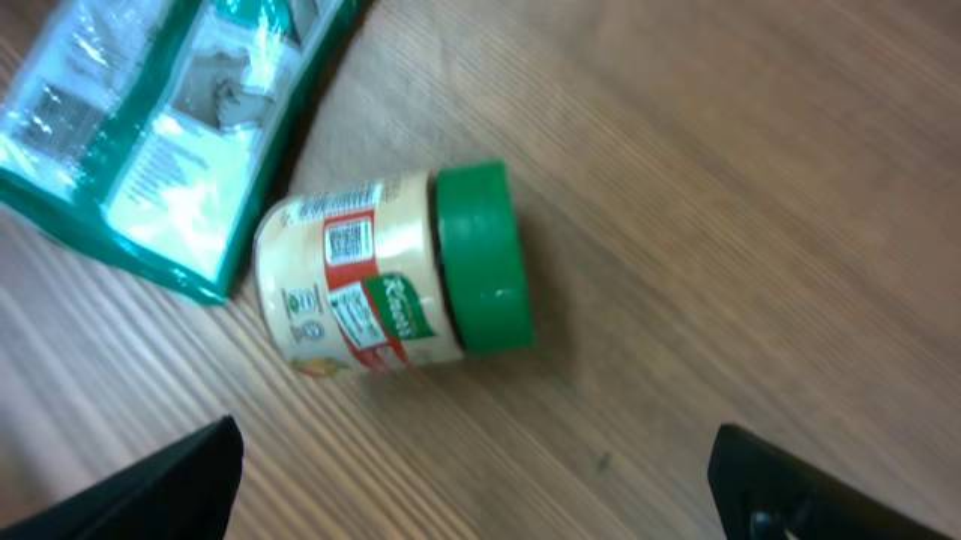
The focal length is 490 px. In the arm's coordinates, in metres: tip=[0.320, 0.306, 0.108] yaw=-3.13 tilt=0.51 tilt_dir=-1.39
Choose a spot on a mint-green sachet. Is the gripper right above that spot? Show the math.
Mint-green sachet: at (158, 92)
Where the gripper would land: (501, 370)
Error right in the picture ≈ -0.155 m
Error up in the picture ≈ 0.123 m
Picture right, in the arm's axes = (cos(yaw), sin(yaw)) = (cos(-3.13), sin(-3.13)) = (-1.000, -0.012)
Picture up, in the arm's axes = (-sin(yaw), cos(yaw)) = (0.012, -1.000)
Move = error right × picture right + error up × picture up = -0.155 × (-1.000, -0.012) + 0.123 × (0.012, -1.000) = (0.156, -0.121) m
Target = tip + move = (0.320, 0.306) + (0.156, -0.121) = (0.476, 0.185) m
Distance to move = √(0.156² + (-0.121)²) = 0.197 m
Lined up (within 0.02 m)? 0.197 ≥ 0.02, so no
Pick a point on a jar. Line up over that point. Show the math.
Jar: at (392, 284)
Where the gripper would land: (501, 370)
Error right in the picture ≈ -0.030 m
Error up in the picture ≈ 0.034 m
Picture right, in the arm's axes = (cos(yaw), sin(yaw)) = (cos(-3.13), sin(-3.13)) = (-1.000, -0.012)
Picture up, in the arm's axes = (-sin(yaw), cos(yaw)) = (0.012, -1.000)
Move = error right × picture right + error up × picture up = -0.030 × (-1.000, -0.012) + 0.034 × (0.012, -1.000) = (0.030, -0.034) m
Target = tip + move = (0.320, 0.306) + (0.030, -0.034) = (0.350, 0.272) m
Distance to move = √(0.030² + (-0.034)²) = 0.045 m
Lined up to begin with (within 0.02 m)? 0.045 ≥ 0.02, so no
